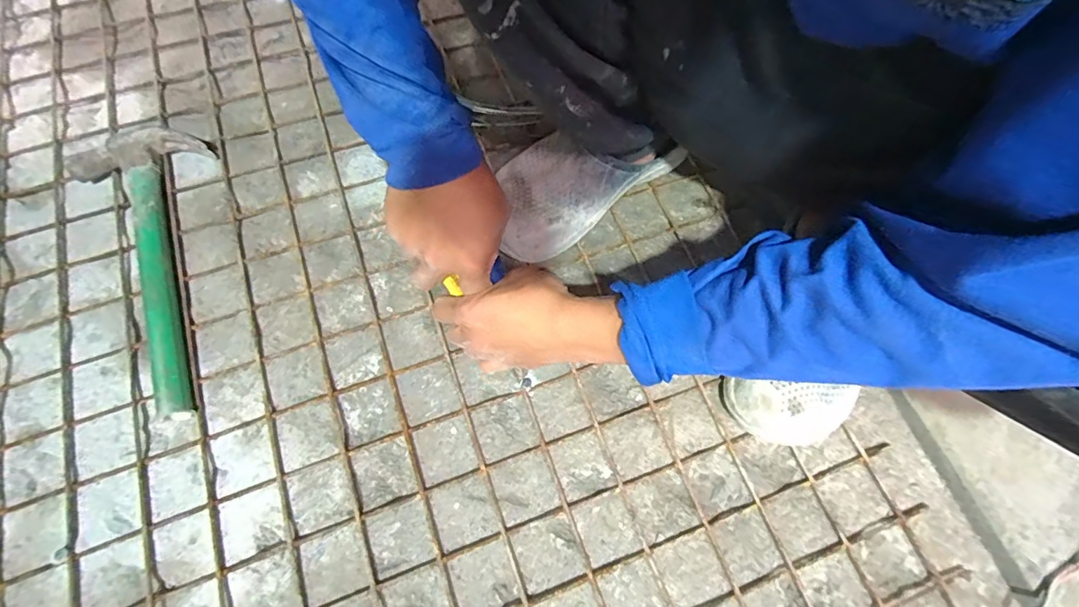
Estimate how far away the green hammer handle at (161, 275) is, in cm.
45.6
